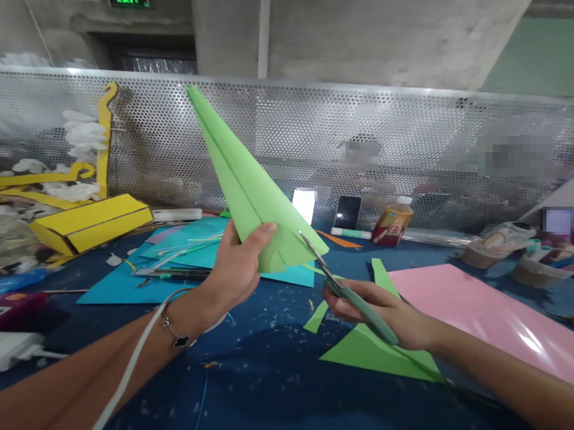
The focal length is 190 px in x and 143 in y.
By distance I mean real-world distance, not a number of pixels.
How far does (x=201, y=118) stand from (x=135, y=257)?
402 millimetres

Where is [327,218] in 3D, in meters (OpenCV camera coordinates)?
(0.135, 0.015, 0.654)

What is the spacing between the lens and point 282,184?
61.5 cm

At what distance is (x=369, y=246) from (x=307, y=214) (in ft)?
0.730

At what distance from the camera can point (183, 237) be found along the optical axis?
0.486 metres

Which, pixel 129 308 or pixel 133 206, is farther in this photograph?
pixel 133 206

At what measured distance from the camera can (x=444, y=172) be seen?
1.986 ft

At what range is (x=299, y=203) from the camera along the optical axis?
0.638 metres

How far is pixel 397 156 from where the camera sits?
1.898ft

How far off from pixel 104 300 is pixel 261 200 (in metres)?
0.344

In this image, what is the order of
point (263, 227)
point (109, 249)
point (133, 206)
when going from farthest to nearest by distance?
point (133, 206)
point (109, 249)
point (263, 227)

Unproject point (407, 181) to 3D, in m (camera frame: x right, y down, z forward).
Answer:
(0.366, -0.137, 0.611)

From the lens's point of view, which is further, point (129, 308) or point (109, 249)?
point (109, 249)

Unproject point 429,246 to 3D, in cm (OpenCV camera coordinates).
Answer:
(41.4, 12.2, 59.2)

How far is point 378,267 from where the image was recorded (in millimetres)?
446

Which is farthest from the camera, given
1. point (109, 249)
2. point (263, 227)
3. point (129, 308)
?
point (109, 249)

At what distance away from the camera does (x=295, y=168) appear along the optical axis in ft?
1.933

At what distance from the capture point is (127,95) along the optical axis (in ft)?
1.579

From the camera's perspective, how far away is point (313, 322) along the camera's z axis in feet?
0.993

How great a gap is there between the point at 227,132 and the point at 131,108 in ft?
1.651

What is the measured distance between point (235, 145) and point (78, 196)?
0.567 metres

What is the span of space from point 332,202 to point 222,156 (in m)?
0.465
